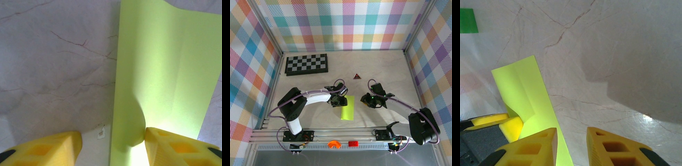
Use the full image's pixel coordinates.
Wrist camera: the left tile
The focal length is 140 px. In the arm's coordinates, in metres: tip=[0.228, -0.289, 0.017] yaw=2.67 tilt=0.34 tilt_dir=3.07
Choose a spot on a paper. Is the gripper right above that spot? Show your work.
Paper: pixel (163, 69)
Where the gripper would land: (109, 133)
Error right in the image ≈ 0.034 m
Error up in the image ≈ 0.044 m
Image right, in the arm's axes = (cos(yaw), sin(yaw)) = (cos(2.67), sin(2.67)) = (-0.891, 0.454)
Image up, in the arm's axes = (-sin(yaw), cos(yaw)) = (-0.454, -0.891)
Move = error right × image right + error up × image up = 0.034 × (-0.891, 0.454) + 0.044 × (-0.454, -0.891) = (-0.050, -0.024) m
New position = tip + move = (0.228, -0.289) + (-0.050, -0.024) = (0.178, -0.313) m
Distance to move = √((-0.050)² + (-0.024)²) = 0.055 m
Lined up (within 0.02 m)? 0.055 ≥ 0.02, so no
